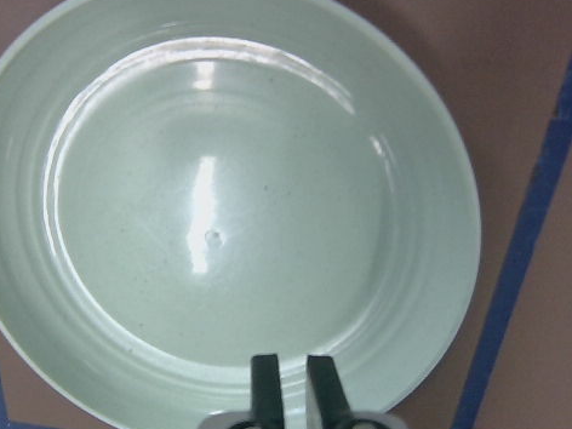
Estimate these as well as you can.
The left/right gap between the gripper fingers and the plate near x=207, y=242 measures three centimetres to the left.
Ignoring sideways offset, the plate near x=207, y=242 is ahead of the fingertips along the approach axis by eight centimetres.
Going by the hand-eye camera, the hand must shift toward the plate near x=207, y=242 up.
